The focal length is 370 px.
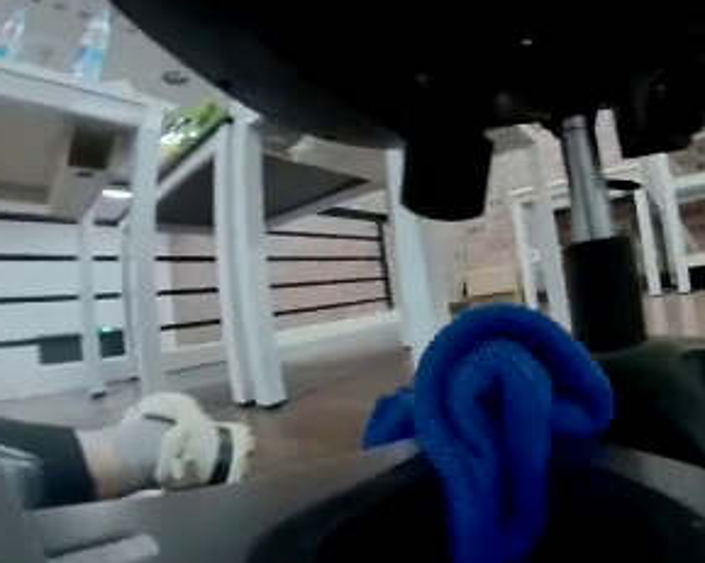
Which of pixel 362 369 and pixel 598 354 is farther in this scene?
pixel 362 369

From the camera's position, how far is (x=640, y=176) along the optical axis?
1.552 m

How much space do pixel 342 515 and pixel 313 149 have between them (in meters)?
0.967

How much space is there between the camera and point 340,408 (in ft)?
2.663

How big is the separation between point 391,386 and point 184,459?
23.39 inches

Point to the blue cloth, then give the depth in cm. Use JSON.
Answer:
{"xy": [501, 383], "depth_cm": 8.1}

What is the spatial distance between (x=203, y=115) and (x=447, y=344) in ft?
4.548

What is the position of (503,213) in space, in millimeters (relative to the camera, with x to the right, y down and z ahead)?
(1156, -540, 2680)

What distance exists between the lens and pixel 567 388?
0.271 ft

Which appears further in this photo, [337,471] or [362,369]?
[362,369]

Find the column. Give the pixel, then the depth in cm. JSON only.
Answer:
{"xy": [596, 240], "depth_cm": 18.3}

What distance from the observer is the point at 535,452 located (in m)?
0.076

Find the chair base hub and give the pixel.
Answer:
(691, 369)

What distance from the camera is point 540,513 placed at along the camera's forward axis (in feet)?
0.256

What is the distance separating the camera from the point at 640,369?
0.147 m

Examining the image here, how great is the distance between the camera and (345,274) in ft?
9.850

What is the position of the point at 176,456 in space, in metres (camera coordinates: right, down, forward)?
(-0.202, 0.188, 0.406)

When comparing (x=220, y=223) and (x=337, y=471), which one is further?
(x=220, y=223)

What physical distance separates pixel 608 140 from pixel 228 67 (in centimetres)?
267.7

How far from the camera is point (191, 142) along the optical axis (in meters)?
1.144
